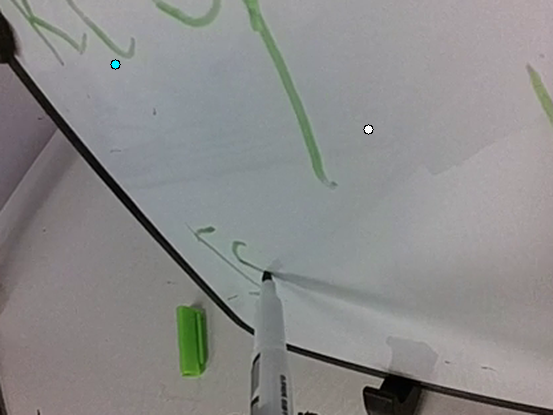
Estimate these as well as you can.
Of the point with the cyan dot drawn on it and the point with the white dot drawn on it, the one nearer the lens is the point with the white dot drawn on it.
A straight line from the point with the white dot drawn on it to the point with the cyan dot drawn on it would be 0.06 metres long.
